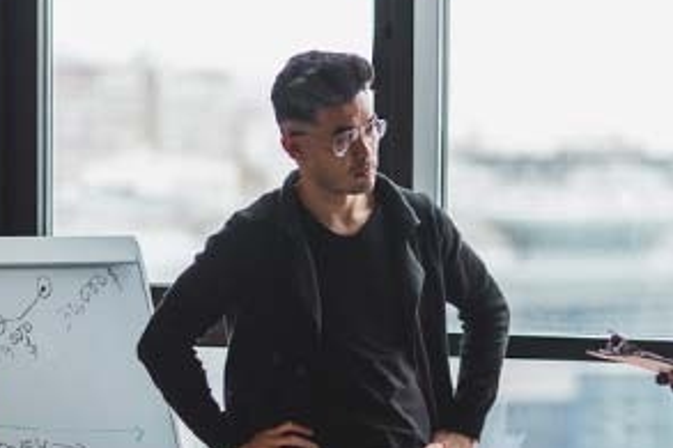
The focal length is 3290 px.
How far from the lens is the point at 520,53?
22.7 feet

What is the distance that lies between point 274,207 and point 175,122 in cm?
140

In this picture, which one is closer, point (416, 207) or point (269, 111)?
point (416, 207)

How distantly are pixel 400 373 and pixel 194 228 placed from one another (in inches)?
60.7

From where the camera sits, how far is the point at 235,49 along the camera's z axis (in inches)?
291

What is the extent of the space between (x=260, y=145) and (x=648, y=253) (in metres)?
1.05

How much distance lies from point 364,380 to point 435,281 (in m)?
0.28

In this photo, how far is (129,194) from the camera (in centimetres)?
757

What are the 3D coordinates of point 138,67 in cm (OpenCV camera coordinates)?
(-45, -36, 755)

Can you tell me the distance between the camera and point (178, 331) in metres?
6.16

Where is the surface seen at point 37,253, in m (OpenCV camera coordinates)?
(-0.63, 0.06, 6.94)

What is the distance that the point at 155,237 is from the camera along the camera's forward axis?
7.53 m

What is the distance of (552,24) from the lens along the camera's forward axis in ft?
22.6

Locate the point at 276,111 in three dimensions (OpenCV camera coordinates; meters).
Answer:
(-0.11, -0.21, 6.11)

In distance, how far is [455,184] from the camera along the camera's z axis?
23.0ft

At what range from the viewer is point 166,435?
696 cm

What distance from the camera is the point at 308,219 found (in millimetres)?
6071

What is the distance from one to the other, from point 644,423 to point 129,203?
4.83ft

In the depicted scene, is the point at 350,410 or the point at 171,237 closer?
the point at 350,410

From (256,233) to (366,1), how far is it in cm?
121

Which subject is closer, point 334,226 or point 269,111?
point 334,226
